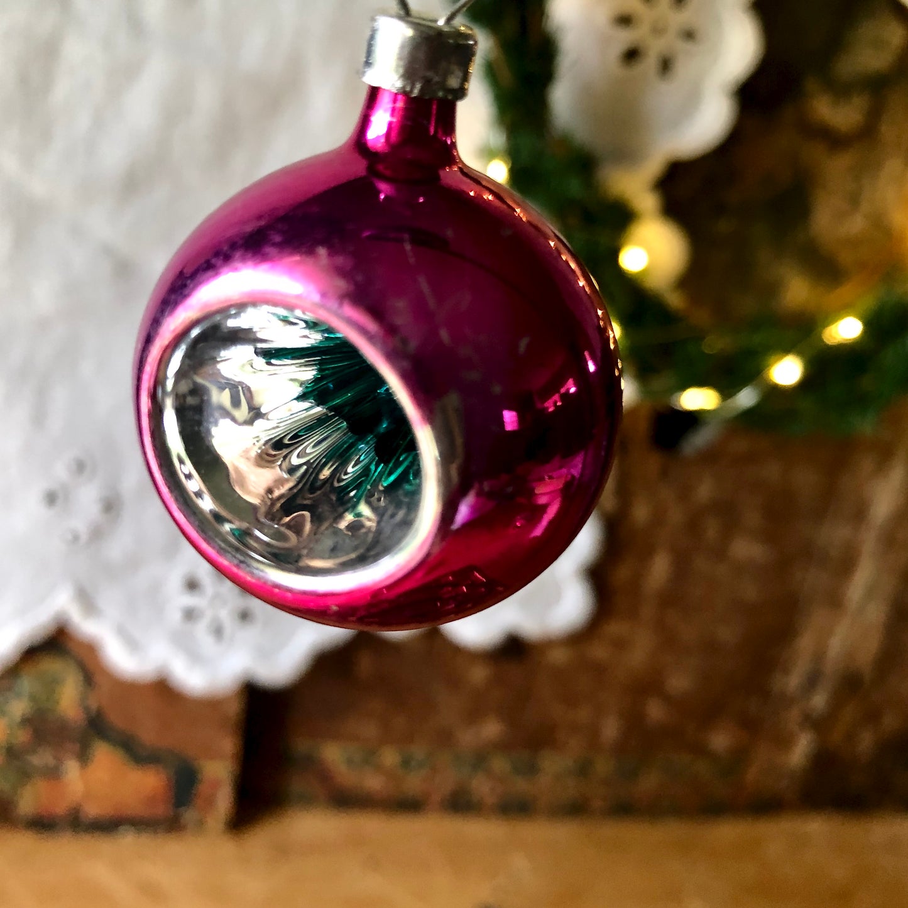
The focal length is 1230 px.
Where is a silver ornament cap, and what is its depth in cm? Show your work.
Pixel: (420, 57)
Edges: (366, 49), (473, 65)
Size in the image = sqrt((473 - 366)^2 + (65 - 49)^2) = 108 px
Physical size: about 1.1 cm
Distance = focal length * physical size / size in the image = 1230 * 1.1 / 108 = 12.5 cm
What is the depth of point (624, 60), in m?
0.194
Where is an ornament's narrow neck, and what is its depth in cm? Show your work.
Pixel: (407, 134)
Edges: (359, 122), (456, 146)
Size in the image = sqrt((456 - 359)^2 + (146 - 122)^2) = 100 px
Physical size: about 1.0 cm
Distance = focal length * physical size / size in the image = 1230 * 1.0 / 100 = 12.3 cm
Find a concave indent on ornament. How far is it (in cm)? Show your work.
Pixel: (293, 448)
Edges: (194, 328), (396, 573)
Size in the image = sqrt((396 - 194)^2 + (573 - 328)^2) = 318 px
Physical size: about 3.3 cm
Distance = focal length * physical size / size in the image = 1230 * 3.3 / 318 = 12.8 cm
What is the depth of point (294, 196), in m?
0.117
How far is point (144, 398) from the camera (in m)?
0.124
